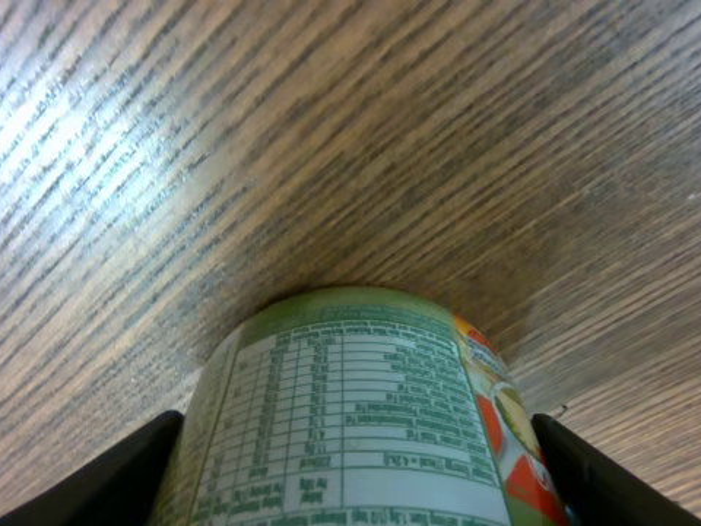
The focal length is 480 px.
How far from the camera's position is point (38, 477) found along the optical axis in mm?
125

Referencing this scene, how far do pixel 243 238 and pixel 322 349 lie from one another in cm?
2.7

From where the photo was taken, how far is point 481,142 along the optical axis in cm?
7.7

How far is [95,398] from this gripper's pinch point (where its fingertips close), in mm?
61

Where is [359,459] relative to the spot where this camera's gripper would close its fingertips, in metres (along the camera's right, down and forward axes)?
(0.000, -0.011, -0.037)

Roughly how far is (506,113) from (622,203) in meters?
0.028

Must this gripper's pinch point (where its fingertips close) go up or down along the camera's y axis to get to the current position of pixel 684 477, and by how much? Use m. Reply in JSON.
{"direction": "down", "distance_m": 0.023}

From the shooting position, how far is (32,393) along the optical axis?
4.27 inches

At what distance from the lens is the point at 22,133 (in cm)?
7.7

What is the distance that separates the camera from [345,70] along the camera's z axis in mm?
72

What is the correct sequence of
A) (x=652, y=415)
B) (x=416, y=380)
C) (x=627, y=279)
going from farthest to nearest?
(x=652, y=415)
(x=627, y=279)
(x=416, y=380)

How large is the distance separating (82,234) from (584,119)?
89 mm

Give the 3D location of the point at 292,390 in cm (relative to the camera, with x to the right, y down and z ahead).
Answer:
(-0.8, 1.8, 6.9)

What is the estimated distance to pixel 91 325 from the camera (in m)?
0.098

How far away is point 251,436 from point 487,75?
6.3cm

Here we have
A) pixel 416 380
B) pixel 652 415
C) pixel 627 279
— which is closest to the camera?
pixel 416 380

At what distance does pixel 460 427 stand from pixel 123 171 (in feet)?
0.222

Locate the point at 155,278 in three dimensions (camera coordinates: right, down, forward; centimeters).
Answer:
(-3.8, 0.3, 9.2)

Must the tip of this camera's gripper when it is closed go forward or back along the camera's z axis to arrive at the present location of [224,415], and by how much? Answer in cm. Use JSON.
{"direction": "back", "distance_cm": 2.3}

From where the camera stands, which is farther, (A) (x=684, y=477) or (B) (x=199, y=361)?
(A) (x=684, y=477)

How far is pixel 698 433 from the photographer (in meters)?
0.115

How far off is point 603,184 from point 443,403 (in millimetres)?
48

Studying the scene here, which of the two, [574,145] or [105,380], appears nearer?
[574,145]

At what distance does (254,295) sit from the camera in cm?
9.4

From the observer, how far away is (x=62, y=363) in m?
0.104

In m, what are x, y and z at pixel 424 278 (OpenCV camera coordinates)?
(0.014, 0.003, 0.091)

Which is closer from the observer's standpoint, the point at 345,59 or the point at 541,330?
the point at 345,59
